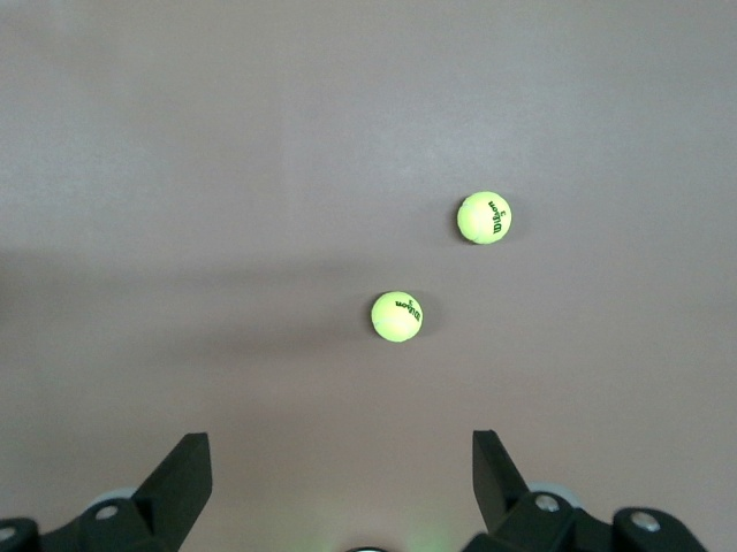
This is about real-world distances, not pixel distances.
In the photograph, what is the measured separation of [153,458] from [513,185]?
0.680 metres

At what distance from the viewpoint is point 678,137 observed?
0.595 m

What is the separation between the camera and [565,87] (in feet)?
1.926

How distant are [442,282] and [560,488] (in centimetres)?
37.7

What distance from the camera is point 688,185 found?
606mm

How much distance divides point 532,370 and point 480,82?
0.414 metres

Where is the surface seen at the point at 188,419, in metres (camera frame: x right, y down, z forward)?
(-0.280, 0.217, 0.680)

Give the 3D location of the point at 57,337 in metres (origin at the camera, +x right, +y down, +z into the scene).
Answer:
(-0.469, 0.089, 0.660)

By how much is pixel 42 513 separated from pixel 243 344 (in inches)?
17.54

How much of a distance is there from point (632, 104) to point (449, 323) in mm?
385

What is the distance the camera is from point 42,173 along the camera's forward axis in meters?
0.618

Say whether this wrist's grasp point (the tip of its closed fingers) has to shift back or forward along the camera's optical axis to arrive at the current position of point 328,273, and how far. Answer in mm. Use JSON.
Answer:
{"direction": "forward", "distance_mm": 473}

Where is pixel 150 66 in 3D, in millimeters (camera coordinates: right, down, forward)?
(-296, -284, 592)

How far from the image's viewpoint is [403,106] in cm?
59.5

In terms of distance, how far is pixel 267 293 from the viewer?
64.4 centimetres

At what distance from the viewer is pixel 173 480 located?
121 mm

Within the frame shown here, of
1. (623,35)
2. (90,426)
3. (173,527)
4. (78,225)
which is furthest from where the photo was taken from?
(90,426)

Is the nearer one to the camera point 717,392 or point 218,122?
point 218,122

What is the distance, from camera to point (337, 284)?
0.640 meters

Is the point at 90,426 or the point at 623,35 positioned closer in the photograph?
the point at 623,35

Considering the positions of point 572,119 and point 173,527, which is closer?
point 173,527

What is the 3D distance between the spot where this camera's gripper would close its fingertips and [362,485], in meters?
0.594

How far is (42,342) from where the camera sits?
66.1 centimetres

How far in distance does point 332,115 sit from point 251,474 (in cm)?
55.3

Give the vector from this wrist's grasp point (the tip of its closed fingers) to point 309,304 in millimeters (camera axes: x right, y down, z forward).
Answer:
(-79, -22, 482)

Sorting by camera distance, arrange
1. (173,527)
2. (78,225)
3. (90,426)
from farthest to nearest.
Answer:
(90,426) > (78,225) > (173,527)

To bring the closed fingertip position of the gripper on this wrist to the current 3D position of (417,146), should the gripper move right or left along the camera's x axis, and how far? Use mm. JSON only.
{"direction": "right", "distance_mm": 74}
